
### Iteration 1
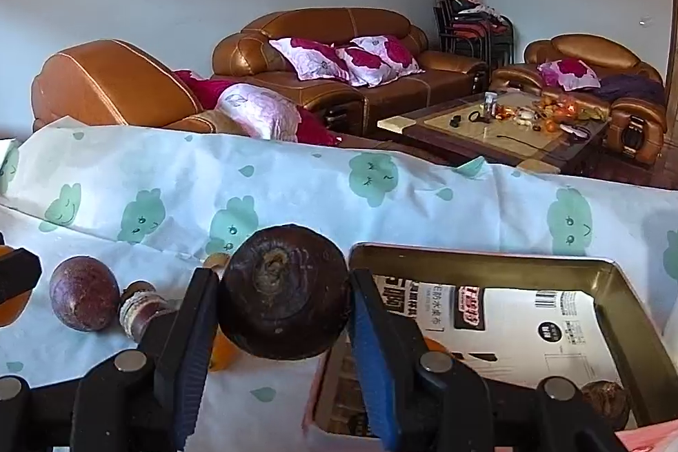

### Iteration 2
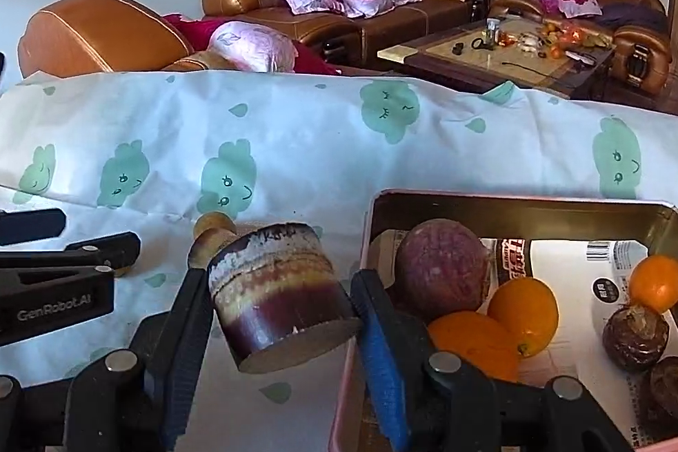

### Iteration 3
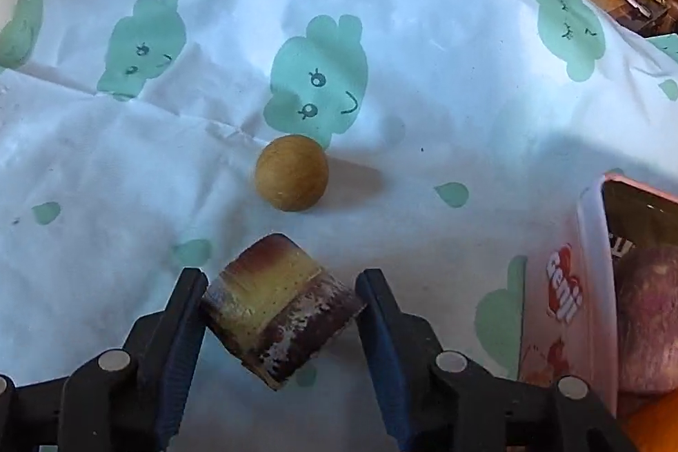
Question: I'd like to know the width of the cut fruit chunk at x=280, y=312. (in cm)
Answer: 3.0 centimeters

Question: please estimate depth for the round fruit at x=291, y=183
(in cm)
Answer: 14.1 centimeters

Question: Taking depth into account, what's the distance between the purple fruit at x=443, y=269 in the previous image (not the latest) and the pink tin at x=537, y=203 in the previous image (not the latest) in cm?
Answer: 8.2 centimeters

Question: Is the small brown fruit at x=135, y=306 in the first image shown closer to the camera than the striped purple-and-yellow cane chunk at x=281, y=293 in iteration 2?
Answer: no

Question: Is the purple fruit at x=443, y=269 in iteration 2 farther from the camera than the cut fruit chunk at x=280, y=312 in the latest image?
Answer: yes

